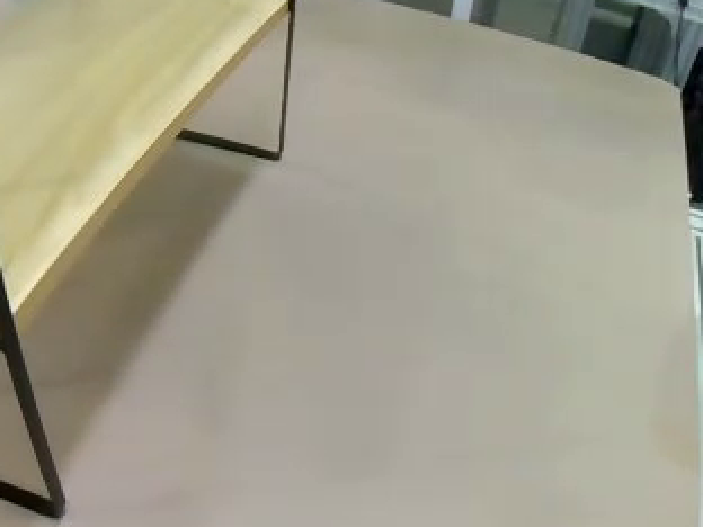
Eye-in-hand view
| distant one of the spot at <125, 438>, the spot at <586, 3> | the spot at <586, 3> |
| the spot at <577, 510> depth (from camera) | 50.0 cm |
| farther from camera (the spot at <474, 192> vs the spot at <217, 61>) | the spot at <474, 192> |
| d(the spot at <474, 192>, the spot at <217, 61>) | 29.4 cm |
